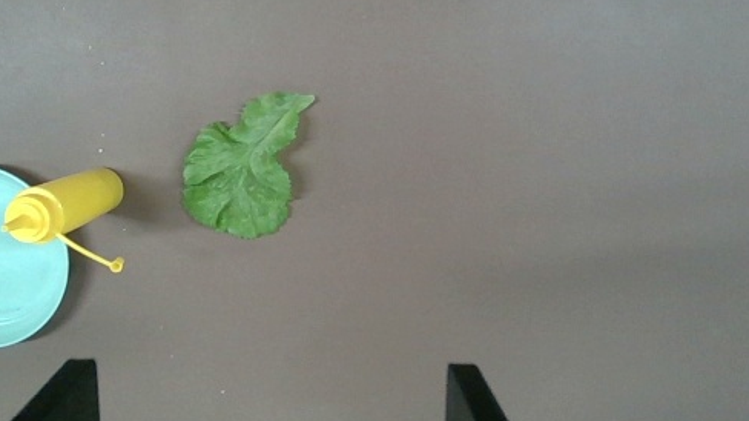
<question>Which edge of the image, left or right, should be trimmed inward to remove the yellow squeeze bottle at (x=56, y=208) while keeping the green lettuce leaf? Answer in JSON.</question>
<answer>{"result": "left"}</answer>
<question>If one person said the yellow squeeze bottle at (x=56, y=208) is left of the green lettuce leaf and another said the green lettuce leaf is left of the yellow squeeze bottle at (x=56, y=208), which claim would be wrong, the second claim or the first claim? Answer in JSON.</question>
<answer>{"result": "the second claim"}</answer>
